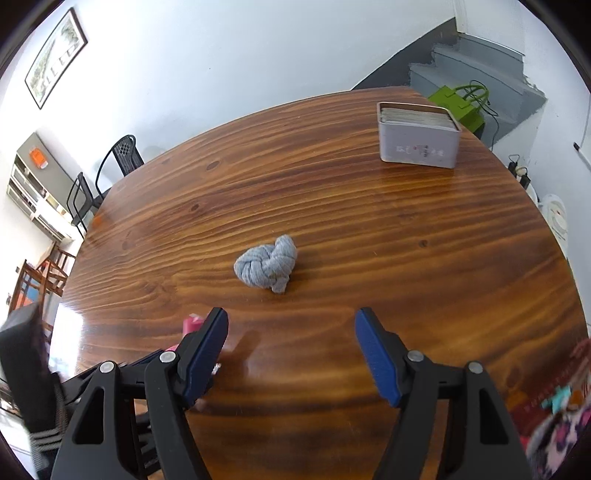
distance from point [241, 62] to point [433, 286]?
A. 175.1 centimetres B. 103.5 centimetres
A
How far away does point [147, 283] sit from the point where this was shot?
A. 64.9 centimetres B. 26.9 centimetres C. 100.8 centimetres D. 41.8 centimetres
B
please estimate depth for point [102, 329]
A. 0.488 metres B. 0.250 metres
B
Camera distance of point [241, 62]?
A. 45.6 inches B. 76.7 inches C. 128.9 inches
A
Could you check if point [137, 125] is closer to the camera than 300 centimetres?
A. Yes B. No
A
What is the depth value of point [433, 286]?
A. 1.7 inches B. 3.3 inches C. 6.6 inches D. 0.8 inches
C
